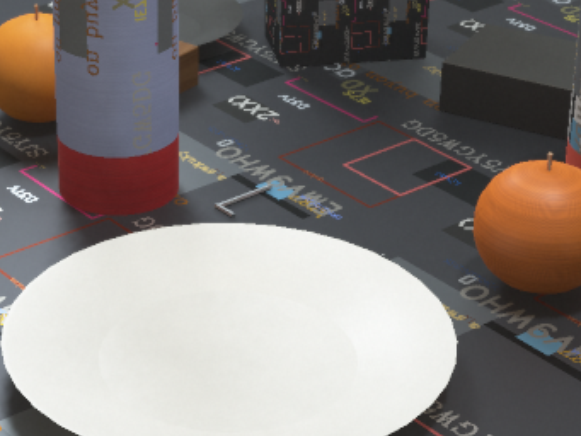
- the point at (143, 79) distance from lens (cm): 111.9
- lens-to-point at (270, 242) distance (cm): 110.0
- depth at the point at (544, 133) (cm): 126.9
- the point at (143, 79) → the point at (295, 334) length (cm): 19.1
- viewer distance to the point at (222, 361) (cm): 101.0
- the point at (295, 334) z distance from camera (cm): 103.6
